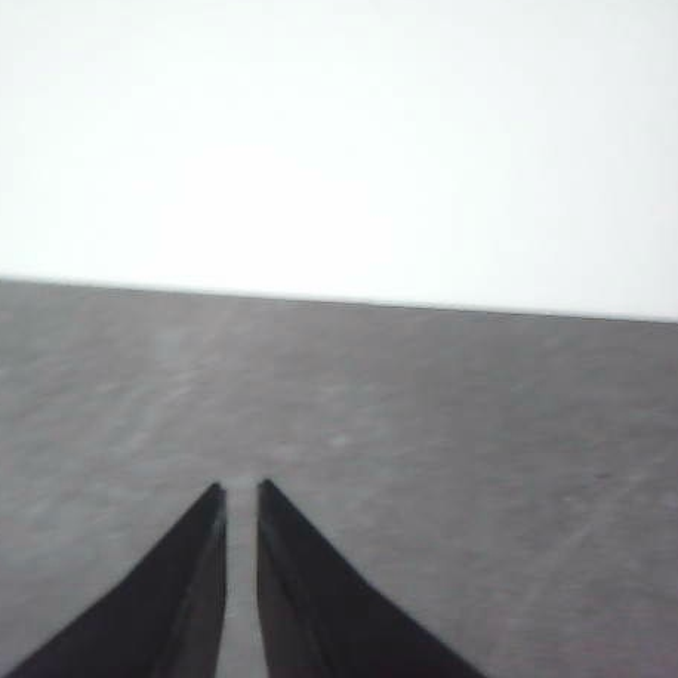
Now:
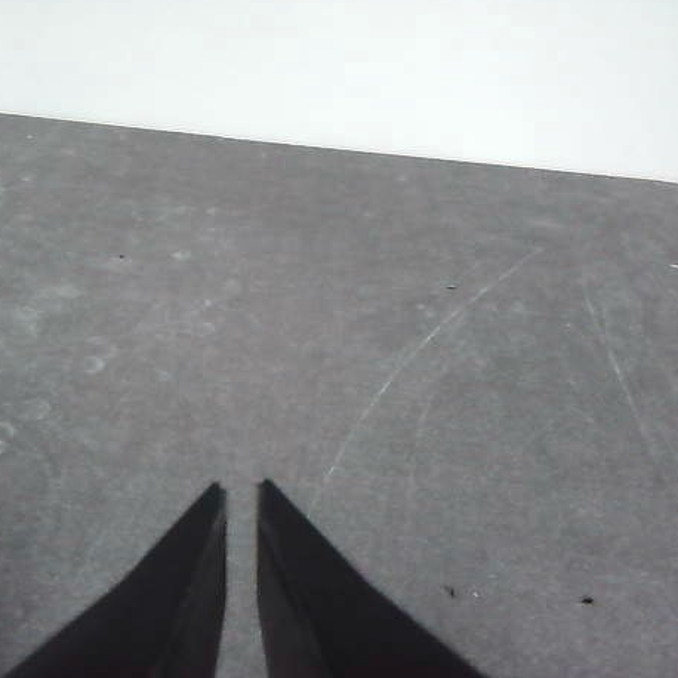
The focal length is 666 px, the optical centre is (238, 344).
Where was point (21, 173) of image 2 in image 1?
[203, 356]
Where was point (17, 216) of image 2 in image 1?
[201, 402]
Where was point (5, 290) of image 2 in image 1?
[195, 481]
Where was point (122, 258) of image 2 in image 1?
[288, 444]
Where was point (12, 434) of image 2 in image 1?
hidden
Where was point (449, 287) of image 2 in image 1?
[599, 476]
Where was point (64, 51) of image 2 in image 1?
[237, 242]
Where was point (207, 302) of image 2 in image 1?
[364, 493]
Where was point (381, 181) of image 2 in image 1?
[529, 346]
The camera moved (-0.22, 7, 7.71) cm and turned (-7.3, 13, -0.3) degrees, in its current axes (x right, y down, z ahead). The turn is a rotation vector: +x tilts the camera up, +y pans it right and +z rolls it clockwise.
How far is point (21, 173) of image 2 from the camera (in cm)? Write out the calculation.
In image 1: (203, 356)
Lens distortion: small
Corrected for the turn = (203, 356) rotated by (7.3, -13, 0.3) degrees = (46, 269)
Disparity in y = 269 - 173 = 96 px
Pixels from centre = 269 - 344 = -75 px
Depth = (focal length * move down - pixels from centre * move ahead) / disparity = (666 * 7 - (-75) * 7.71) / 96 = (4662 - (-578.25)) / 96 = 5240.25 / 96 = 54.6 cm
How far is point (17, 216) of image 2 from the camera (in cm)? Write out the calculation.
In image 1: (201, 402)
Lens distortion: small
Corrected for the turn = (201, 402) rotated by (7.3, -13, 0.3) degrees = (45, 317)
Disparity in y = 317 - 216 = 101 px
Pixels from centre = 317 - 344 = -27 px
Depth = (focal length * move down - pixels from centre * move ahead) / disparity = (666 * 7 - (-27) * 7.71) / 101 = (4662 - (-208.17)) / 101 = 4870.17 / 101 = 48.2 cm
